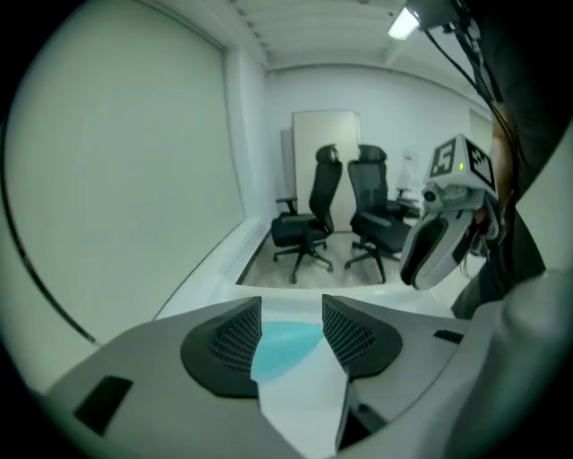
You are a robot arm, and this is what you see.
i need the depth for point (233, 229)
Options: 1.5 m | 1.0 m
1.5 m
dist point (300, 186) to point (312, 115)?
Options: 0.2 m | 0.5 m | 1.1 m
1.1 m
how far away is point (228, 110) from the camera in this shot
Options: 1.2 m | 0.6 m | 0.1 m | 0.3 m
1.2 m
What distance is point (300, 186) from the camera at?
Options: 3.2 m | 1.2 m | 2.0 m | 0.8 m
2.0 m
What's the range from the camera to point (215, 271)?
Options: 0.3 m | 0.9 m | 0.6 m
0.9 m
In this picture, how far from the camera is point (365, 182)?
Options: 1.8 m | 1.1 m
1.1 m
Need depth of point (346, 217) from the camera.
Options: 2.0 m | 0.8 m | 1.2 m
2.0 m
